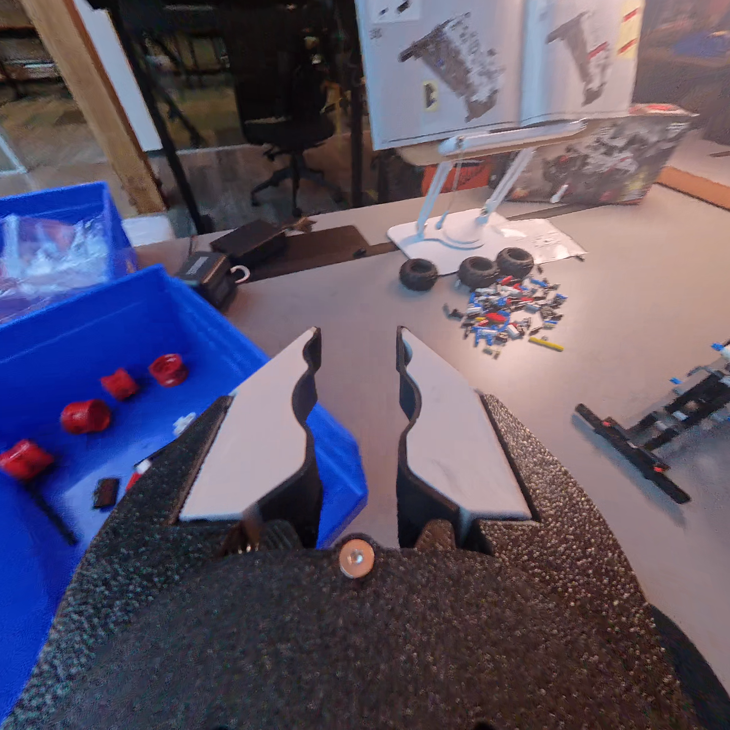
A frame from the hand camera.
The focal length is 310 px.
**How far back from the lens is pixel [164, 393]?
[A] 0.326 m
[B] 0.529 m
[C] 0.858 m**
[A]

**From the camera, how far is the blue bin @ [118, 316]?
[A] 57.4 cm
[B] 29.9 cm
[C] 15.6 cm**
[B]

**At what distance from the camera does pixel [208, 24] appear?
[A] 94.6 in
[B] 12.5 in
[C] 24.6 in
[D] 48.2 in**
[D]

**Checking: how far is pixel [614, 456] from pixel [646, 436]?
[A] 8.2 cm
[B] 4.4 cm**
[B]

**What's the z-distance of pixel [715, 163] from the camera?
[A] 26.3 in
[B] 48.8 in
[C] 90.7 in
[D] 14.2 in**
[A]

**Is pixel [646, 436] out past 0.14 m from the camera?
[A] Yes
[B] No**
[A]

